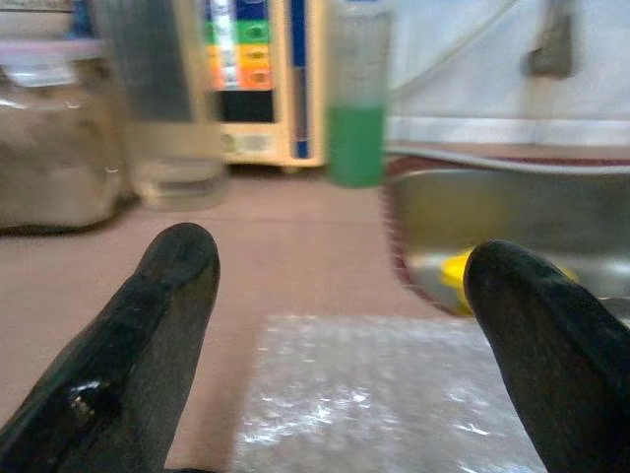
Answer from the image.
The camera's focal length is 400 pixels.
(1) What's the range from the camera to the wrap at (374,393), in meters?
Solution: 0.170 m
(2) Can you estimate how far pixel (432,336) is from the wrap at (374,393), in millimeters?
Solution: 48 mm
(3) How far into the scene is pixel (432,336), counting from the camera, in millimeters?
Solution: 199 mm
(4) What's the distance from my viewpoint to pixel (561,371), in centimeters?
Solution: 6.7 cm
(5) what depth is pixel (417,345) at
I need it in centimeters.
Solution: 19.4 cm
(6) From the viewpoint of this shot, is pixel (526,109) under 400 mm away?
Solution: No
